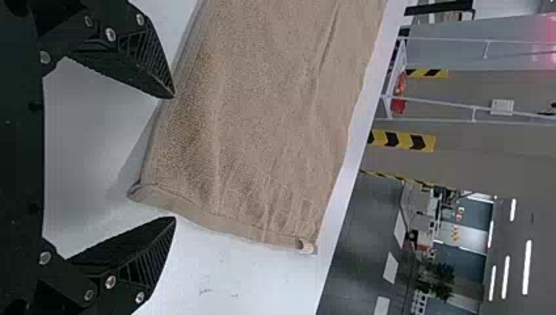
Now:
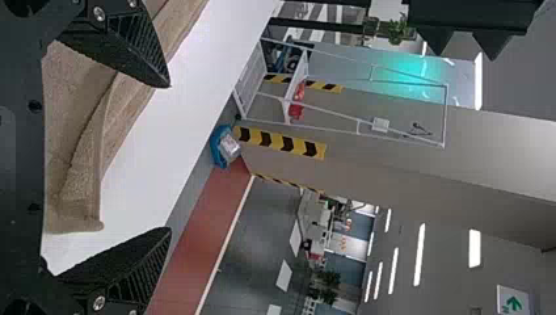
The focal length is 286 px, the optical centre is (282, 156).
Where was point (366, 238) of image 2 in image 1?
[484, 227]
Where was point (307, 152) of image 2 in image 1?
[414, 146]
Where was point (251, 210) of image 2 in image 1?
[354, 205]
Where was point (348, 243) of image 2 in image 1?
[461, 233]
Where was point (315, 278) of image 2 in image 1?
[424, 271]
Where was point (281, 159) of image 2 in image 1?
[385, 155]
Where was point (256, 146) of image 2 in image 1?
hidden
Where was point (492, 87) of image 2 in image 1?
out of view
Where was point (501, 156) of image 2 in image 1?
out of view
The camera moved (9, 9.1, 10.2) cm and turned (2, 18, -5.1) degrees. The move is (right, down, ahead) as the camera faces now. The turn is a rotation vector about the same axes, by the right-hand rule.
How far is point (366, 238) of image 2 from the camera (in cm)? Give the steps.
Match in image 1: (484, 227)
Lens distortion: small
With the camera's turn undone = (484, 227) rotated by (-2, -18, 5.1) degrees = (366, 238)
Shift in x = 366 - 366 = 0 px, too small to triangulate
Depth ~ 1273.4 cm
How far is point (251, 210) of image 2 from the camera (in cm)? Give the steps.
Match in image 1: (354, 205)
Lens distortion: small
With the camera's turn undone = (354, 205) rotated by (-2, -18, 5.1) degrees = (258, 216)
Shift in x = 258 - 251 = 7 px, too small to triangulate
Depth ~ 342.4 cm
